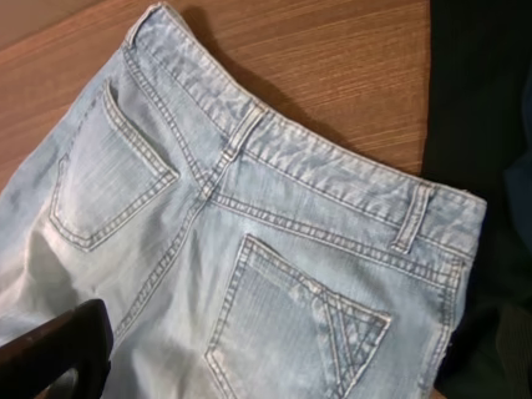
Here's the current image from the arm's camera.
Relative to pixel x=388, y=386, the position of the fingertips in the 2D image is higher.
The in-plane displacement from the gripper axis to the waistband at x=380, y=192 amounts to 4.8 centimeters to the right and 6.6 centimeters down.
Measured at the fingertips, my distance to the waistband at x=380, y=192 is 21.0 centimeters.
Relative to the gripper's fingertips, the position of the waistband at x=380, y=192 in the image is higher.
